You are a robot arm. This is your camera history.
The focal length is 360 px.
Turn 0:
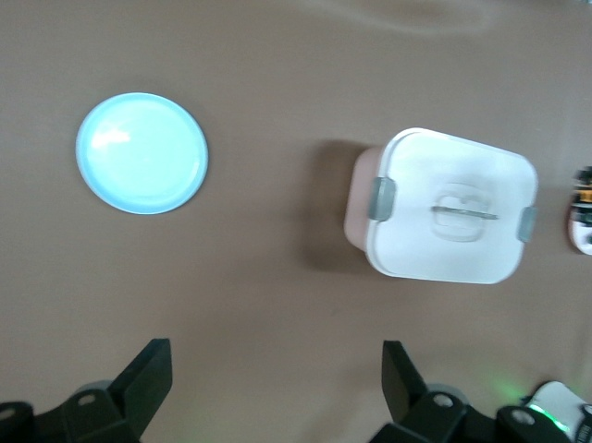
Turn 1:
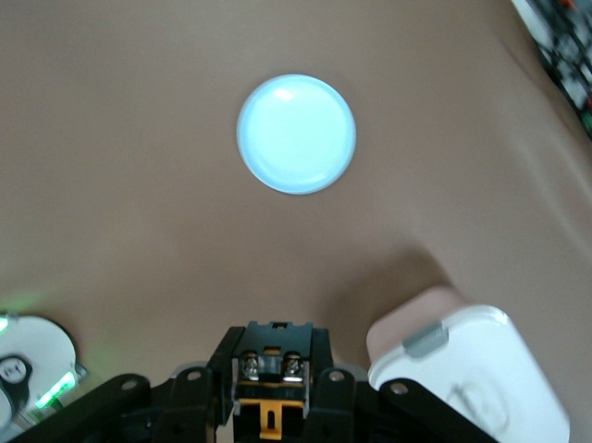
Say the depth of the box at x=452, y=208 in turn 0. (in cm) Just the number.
59.2
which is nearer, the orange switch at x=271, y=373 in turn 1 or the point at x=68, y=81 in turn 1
orange switch at x=271, y=373 in turn 1
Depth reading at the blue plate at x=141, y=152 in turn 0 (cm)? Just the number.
56.3
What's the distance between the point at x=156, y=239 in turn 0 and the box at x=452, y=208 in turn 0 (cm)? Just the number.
49.5
